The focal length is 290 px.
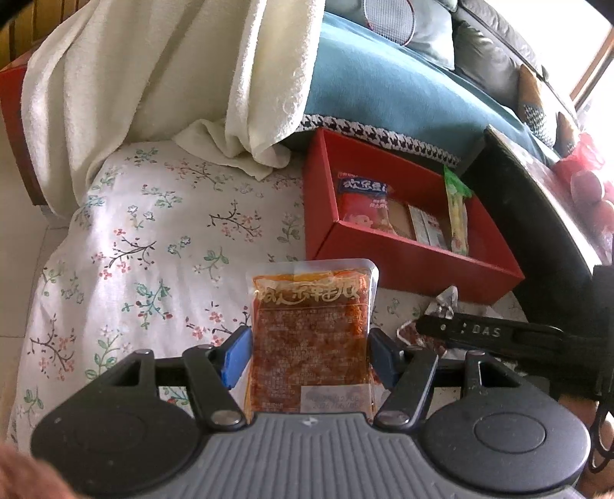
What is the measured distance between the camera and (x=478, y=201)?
40.3 centimetres

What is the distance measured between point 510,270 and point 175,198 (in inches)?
16.83

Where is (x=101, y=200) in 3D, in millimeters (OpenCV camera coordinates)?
(-206, -66, 223)

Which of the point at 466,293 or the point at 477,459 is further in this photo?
the point at 466,293

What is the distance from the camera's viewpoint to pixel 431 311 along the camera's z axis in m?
0.300

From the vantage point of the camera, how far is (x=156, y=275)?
8.56 inches

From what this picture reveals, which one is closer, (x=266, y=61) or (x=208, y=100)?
(x=266, y=61)

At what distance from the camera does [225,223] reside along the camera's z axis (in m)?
0.276

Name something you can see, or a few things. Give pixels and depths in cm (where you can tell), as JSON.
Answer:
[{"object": "floral cushion", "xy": [153, 245], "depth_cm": 23.0}, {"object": "red box", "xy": [415, 264], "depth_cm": 27.2}, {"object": "clear orange spicy packet", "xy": [312, 338]}, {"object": "cream towel", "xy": [153, 84], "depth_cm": 24.1}]

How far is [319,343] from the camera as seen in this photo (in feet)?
0.465

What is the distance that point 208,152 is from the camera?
324mm

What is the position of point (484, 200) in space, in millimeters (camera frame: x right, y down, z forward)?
(316, -119, 438)

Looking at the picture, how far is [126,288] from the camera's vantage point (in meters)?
0.200

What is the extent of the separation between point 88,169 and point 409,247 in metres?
0.391

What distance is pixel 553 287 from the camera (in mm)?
317

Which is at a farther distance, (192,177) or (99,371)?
(192,177)

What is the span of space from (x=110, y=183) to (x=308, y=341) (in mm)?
272

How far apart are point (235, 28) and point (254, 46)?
0.031 metres
